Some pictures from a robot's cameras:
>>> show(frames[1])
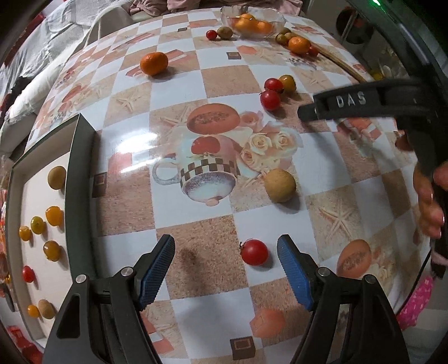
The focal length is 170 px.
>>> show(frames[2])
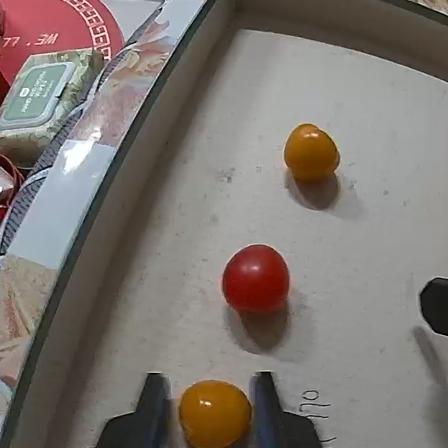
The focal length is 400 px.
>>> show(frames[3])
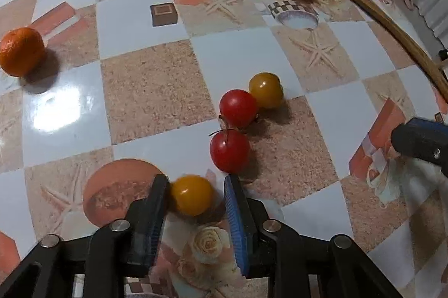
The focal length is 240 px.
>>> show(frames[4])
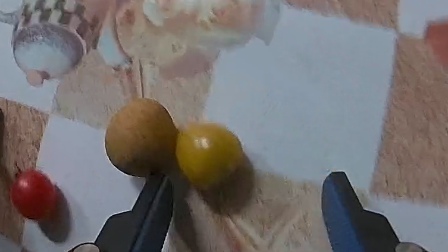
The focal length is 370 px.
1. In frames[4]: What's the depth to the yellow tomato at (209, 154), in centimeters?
11.4
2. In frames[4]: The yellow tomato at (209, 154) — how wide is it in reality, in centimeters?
2.1
